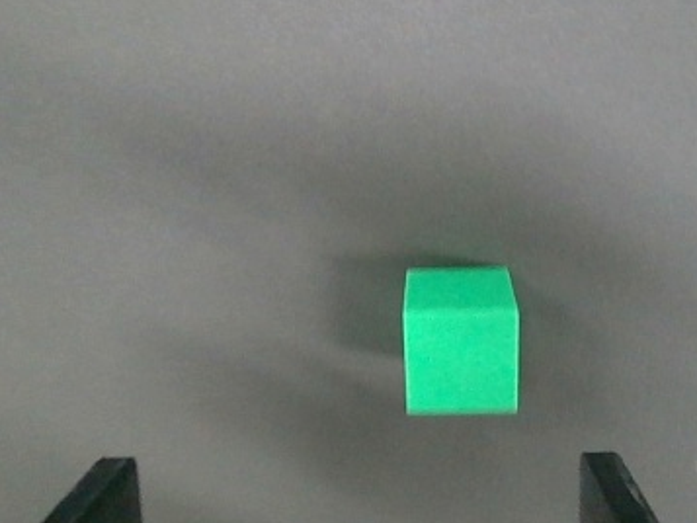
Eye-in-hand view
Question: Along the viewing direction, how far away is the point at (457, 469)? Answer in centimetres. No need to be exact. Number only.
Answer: 28

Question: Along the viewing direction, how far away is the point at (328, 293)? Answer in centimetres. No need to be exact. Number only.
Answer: 26

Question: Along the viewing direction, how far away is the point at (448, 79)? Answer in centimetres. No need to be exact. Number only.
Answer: 23

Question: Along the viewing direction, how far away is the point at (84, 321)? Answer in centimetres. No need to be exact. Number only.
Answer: 28

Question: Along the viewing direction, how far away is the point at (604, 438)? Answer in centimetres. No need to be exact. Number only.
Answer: 27

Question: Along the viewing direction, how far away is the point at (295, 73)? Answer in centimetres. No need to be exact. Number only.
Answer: 24

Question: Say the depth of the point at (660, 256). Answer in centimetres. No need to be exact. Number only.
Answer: 25

